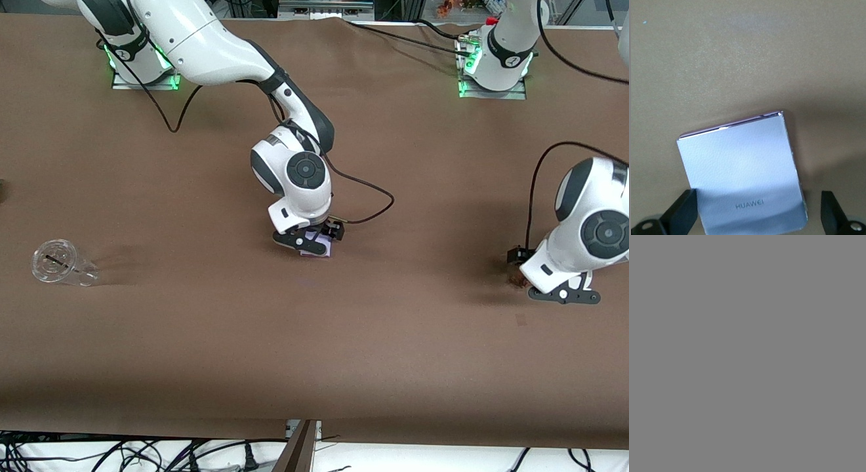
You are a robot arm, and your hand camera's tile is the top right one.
For the next grasp on the phone at column 743, row 179, shift left or shift right? -> Left.
